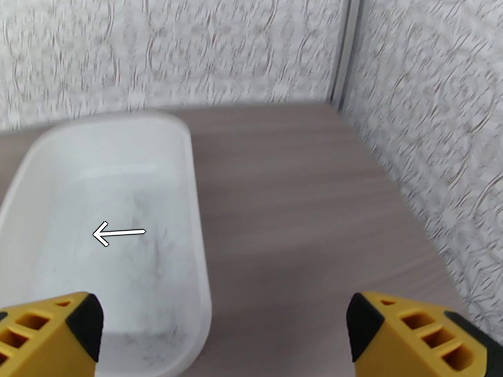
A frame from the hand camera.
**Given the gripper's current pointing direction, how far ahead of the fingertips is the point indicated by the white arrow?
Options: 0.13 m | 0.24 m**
0.13 m

